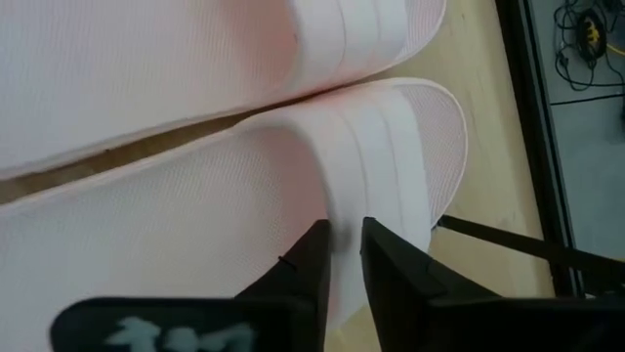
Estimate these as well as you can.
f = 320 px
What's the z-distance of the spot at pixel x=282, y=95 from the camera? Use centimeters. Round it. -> The distance between the lens and the spot at pixel x=282, y=95 is 12 centimeters.
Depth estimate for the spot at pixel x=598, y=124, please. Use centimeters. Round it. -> From where the picture was taken, the spot at pixel x=598, y=124 is about 187 centimeters away.
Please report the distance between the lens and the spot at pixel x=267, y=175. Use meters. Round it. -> The spot at pixel x=267, y=175 has a depth from the camera of 0.13 meters.
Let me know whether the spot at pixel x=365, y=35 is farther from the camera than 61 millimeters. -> Yes
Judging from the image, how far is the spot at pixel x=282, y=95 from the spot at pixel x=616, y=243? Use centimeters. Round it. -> The segment joining the spot at pixel x=282, y=95 and the spot at pixel x=616, y=243 has a length of 281 centimeters.
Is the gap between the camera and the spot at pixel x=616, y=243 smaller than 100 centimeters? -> No
